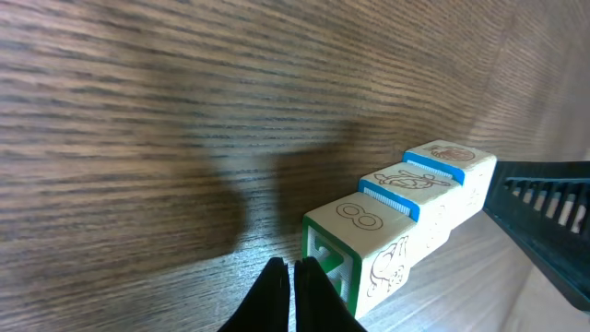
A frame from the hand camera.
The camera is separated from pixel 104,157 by 67 mm.
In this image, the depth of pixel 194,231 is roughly 88 mm.
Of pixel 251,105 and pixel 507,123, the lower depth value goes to pixel 251,105.
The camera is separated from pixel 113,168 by 69 mm.
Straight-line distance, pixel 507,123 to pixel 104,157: 248 mm.
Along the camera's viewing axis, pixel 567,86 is 279 mm out.
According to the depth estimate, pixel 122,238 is 76 mm from the camera.
